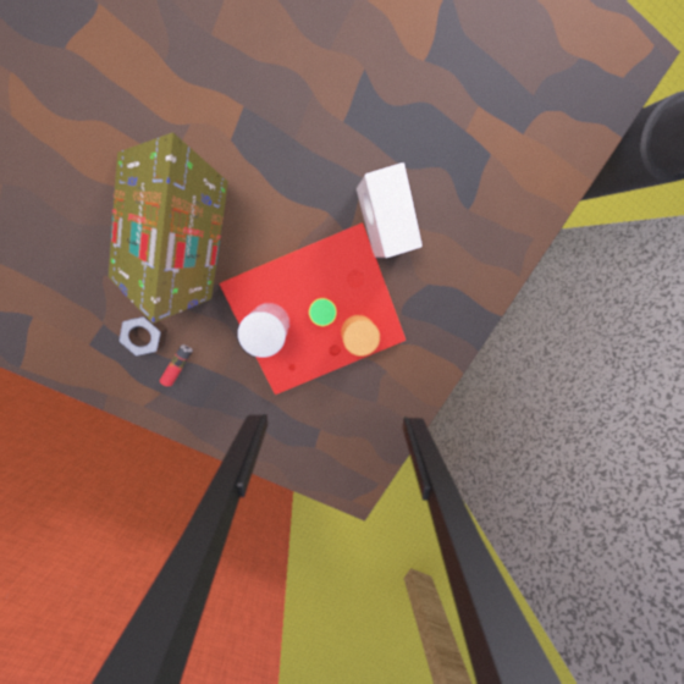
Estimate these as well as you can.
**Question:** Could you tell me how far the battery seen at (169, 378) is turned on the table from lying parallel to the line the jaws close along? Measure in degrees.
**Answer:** Approx. 57°

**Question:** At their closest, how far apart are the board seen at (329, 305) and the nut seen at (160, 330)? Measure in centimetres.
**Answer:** Approx. 8.0 centimeters

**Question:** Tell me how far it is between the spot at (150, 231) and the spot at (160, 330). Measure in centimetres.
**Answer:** Approx. 15.2 centimeters

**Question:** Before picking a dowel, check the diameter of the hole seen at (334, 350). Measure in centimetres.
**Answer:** Approx. 1.4 centimeters

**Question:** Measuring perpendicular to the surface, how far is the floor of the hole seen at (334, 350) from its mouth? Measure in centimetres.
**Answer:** Approx. 0.8 centimeters

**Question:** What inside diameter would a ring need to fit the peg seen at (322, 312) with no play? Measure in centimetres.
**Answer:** Approx. 3.0 centimeters

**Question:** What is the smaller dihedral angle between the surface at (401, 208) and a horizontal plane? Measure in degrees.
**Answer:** Approx. 0°

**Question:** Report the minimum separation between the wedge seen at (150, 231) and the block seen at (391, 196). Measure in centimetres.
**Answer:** Approx. 13.7 centimeters

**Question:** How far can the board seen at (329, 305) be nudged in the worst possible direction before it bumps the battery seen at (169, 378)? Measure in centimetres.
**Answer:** Approx. 6.5 centimeters

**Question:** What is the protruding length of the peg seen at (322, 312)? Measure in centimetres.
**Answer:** Approx. 0.6 centimeters

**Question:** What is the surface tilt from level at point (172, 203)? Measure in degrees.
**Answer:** Approx. 90°

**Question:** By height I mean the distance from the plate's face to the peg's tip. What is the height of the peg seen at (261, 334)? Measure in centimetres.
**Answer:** Approx. 6.4 centimeters

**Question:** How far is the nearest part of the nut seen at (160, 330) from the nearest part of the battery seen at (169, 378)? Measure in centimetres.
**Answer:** Approx. 1.7 centimeters

